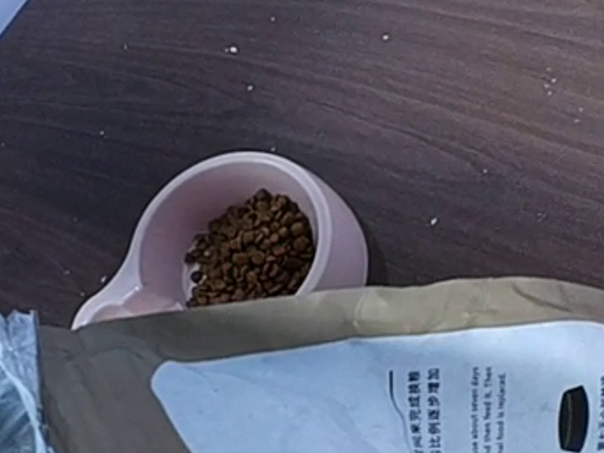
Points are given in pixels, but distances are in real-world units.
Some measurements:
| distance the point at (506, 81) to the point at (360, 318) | 36 centimetres |
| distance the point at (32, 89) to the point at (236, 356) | 57 centimetres |
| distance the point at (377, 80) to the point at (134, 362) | 39 centimetres |
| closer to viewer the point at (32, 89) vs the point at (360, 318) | the point at (360, 318) |
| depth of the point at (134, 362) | 12 centimetres |
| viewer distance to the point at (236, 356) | 13 centimetres |
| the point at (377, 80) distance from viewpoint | 47 centimetres |
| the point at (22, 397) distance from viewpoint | 10 centimetres |
